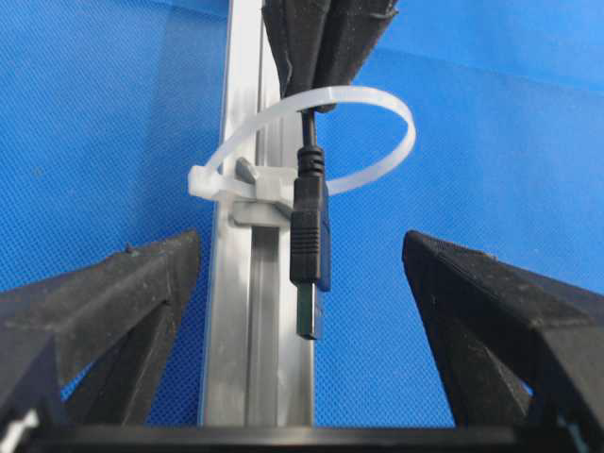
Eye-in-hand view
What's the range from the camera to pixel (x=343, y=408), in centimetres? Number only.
18.7

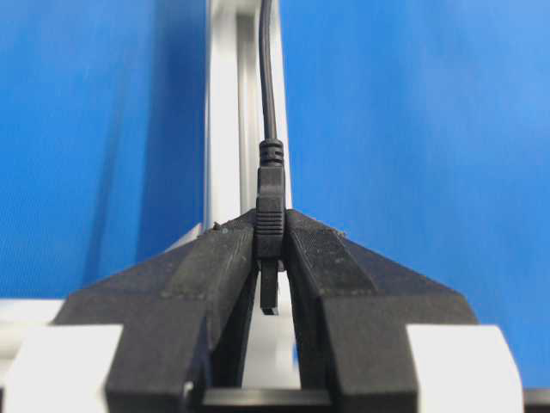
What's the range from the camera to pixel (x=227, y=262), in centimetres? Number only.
9.7

